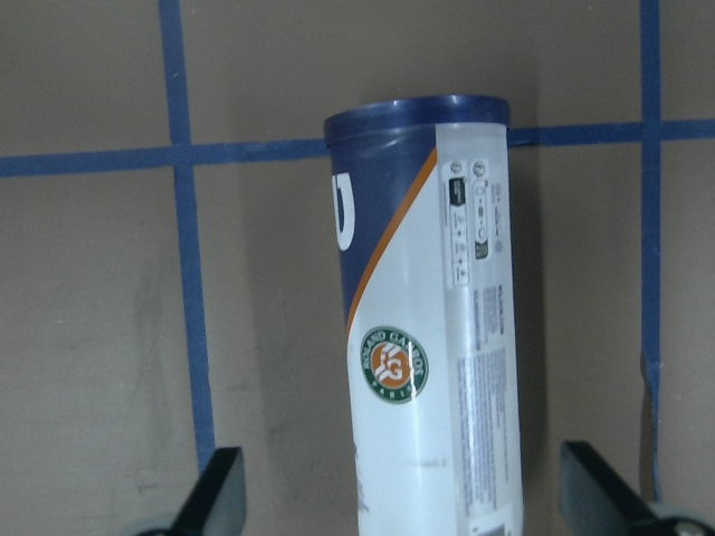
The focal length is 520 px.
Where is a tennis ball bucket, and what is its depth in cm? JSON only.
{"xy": [420, 173], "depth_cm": 18.8}
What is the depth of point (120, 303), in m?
0.26
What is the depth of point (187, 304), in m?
0.26
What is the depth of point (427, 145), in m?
0.19
